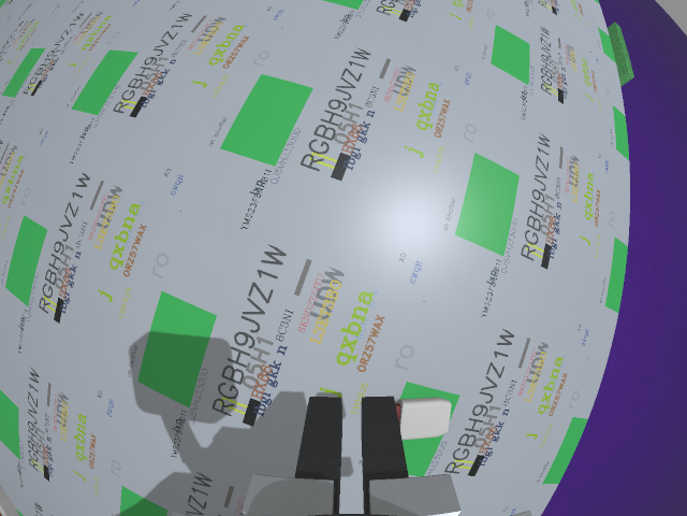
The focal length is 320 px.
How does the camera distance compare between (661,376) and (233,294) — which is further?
(661,376)

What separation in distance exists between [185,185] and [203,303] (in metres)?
0.07

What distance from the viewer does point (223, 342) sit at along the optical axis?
0.16 metres

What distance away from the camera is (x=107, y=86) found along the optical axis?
0.557 ft

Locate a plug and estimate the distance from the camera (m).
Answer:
(423, 417), 0.159 m

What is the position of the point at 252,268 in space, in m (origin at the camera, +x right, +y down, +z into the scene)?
(-0.050, 0.006, 0.168)

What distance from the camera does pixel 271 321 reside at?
0.546 feet

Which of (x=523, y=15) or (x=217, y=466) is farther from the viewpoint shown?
(x=523, y=15)

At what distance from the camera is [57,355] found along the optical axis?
148 mm

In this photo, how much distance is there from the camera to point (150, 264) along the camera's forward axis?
0.16 m

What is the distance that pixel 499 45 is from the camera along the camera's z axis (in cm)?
20.5

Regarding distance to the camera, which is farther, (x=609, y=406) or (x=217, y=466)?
(x=609, y=406)

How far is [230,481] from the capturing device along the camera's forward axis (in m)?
0.15

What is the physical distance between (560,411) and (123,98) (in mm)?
393

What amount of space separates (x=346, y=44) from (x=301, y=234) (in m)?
0.14

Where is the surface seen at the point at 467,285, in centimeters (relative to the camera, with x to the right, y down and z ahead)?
(7.4, 1.6, 17.9)

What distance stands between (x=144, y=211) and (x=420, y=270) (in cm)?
16.9

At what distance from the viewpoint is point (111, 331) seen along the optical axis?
155mm
